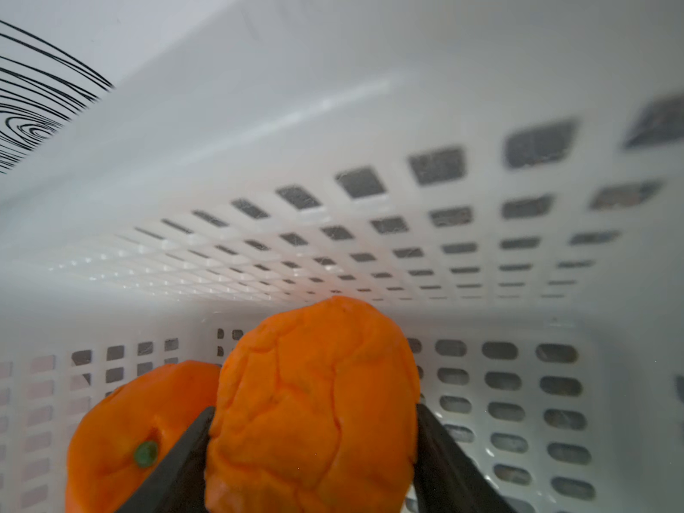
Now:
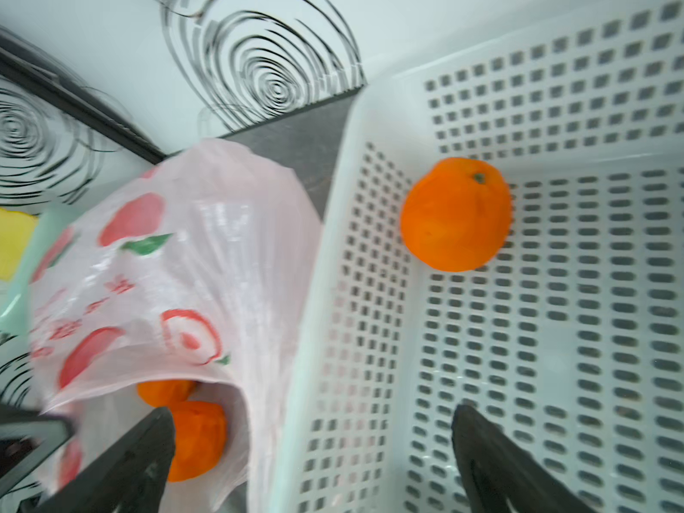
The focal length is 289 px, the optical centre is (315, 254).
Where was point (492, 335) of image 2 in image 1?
out of view
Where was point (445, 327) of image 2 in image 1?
out of view
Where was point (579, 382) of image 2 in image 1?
out of view
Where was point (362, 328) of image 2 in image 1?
out of view
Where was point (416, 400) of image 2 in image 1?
out of view
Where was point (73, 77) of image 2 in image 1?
out of view
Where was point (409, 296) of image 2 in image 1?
hidden
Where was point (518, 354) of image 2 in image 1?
out of view
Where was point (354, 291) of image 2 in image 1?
out of view
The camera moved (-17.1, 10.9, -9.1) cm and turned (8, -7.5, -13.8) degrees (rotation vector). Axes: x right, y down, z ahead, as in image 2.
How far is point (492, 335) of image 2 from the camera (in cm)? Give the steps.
In image 1: out of view, so can't triangulate
Estimated depth ≈ 21.8 cm
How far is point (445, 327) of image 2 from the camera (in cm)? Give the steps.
In image 1: out of view, so can't triangulate
Estimated depth ≈ 23.9 cm
